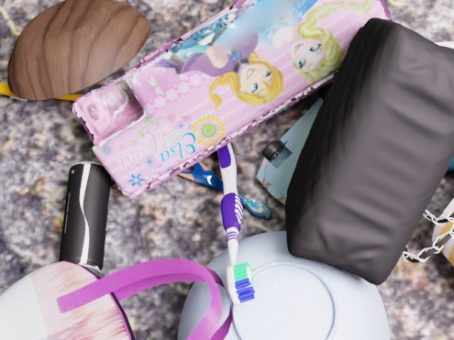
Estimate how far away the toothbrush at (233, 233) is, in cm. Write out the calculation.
Edge pixels: (222, 146), (242, 302)
Actual size across the line of sight ≈ 10.8 cm
Apparent size = √((242 - 222)² + (302 - 146)²) = 157 px
Focal length ≈ 840 px
Depth = focal length × actual size / apparent size = 840 × 10.8 / 157 = 57.8 cm
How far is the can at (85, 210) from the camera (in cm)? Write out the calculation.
Edge pixels: (91, 162), (79, 264)
Actual size across the line of sight ≈ 7.5 cm
Apparent size = √((91 - 79)² + (264 - 162)²) = 103 px
Depth = focal length × actual size / apparent size = 840 × 7.5 / 103 = 61.2 cm
